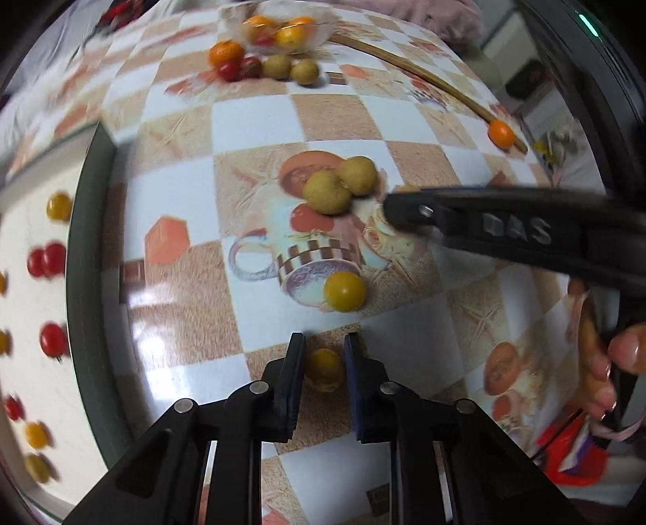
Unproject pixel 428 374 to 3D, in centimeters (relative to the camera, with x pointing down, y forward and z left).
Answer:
(6.3, 14.1, -6.6)

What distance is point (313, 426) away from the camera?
11.9cm

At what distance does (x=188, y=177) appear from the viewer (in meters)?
0.135

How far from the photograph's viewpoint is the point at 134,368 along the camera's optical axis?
0.337 ft

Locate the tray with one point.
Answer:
(87, 282)

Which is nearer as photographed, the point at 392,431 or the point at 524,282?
the point at 392,431

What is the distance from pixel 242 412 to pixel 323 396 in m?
0.073

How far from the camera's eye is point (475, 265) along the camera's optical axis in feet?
0.559

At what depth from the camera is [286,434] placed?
6.2 centimetres

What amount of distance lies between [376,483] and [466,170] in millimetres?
267

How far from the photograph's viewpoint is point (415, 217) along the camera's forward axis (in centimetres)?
12.4

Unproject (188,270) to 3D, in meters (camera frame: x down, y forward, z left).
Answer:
(-0.003, 0.124, 0.076)

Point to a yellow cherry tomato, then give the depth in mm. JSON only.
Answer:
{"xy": [323, 370], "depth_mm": 110}

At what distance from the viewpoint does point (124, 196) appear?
12.2 cm

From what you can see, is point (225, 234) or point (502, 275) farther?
point (502, 275)

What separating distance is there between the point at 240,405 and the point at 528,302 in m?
0.250

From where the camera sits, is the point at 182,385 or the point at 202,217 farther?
the point at 202,217

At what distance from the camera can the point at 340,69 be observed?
0.647 ft

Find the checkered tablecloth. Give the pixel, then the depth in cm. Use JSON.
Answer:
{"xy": [258, 120], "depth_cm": 15.7}

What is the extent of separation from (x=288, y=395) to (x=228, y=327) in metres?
0.065
